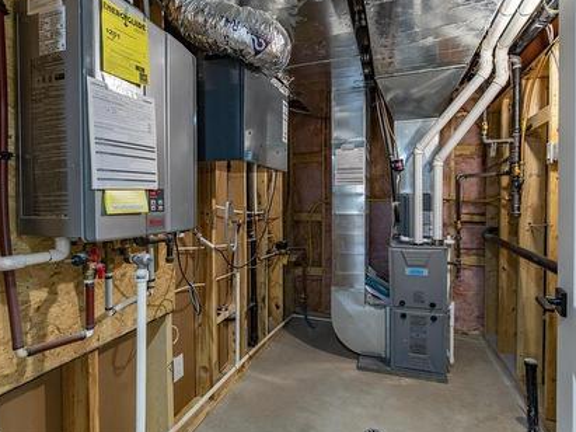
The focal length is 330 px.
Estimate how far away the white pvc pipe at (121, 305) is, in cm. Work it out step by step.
Endpoints: (106, 312), (136, 299)
Real span ~ 11.8 cm
Span in pixels = sqrt((136 - 106)**2 + (312 - 299)**2) = 33 px
Depth = focal length * real span / span in pixels = 330 * 11.8 / 33 = 118.0 cm
